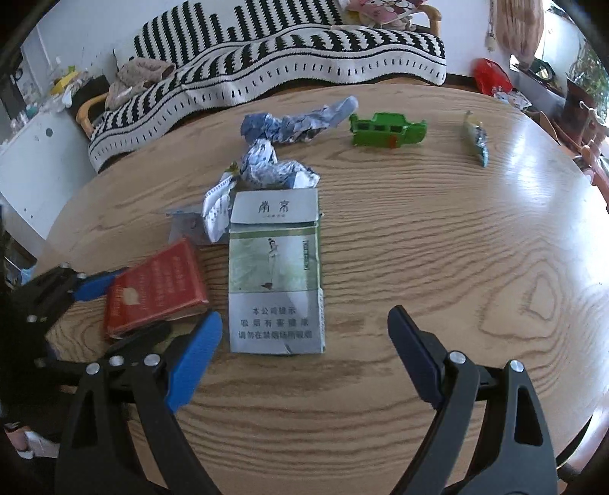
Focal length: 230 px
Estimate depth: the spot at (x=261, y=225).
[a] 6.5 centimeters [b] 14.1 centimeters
[b] 14.1 centimeters
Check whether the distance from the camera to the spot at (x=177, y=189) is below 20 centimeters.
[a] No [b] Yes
[a] No
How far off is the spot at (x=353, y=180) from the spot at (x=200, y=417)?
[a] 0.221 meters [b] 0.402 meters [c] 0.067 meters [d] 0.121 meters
[a] 0.221 meters
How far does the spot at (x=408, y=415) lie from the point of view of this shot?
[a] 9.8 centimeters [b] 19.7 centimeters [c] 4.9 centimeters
[a] 9.8 centimeters
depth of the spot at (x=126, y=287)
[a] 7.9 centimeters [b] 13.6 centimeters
[b] 13.6 centimeters
